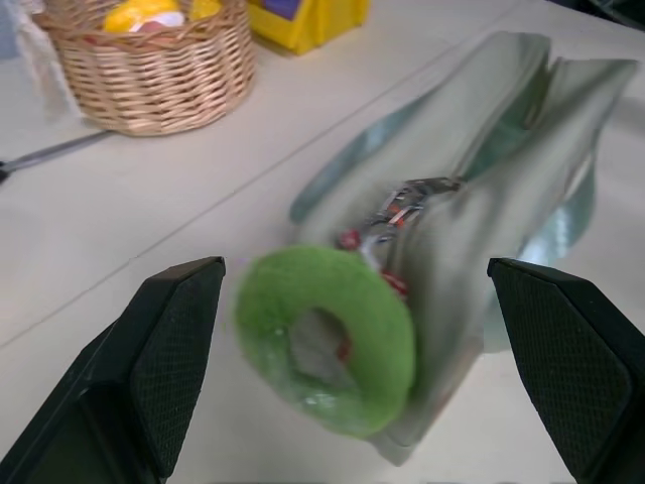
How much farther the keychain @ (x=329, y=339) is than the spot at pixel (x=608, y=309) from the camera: 6.8 centimetres.
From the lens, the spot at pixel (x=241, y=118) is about 41.8 centimetres away.
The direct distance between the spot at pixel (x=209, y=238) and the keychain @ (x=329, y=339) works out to 21.0 centimetres.
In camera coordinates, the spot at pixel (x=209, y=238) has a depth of 32.0 centimetres.
